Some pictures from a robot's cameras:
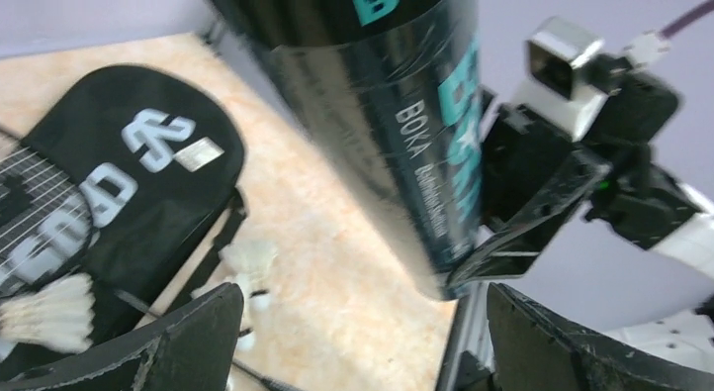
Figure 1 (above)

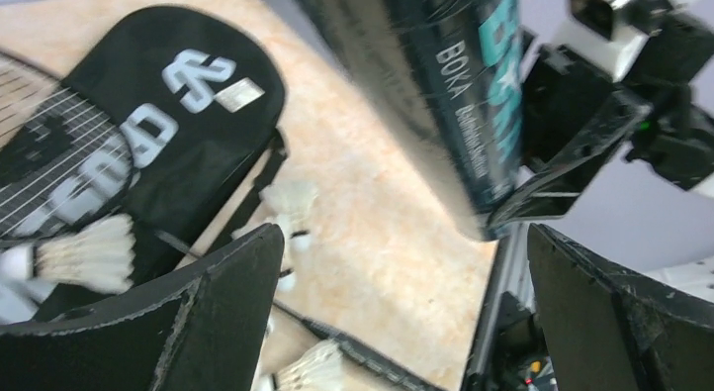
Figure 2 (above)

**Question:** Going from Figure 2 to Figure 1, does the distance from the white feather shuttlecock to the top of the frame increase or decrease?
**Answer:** Increase.

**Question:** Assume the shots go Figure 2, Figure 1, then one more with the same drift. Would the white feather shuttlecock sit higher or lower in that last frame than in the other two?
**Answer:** Lower.

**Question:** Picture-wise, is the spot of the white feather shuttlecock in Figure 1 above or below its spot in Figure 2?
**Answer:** Below.

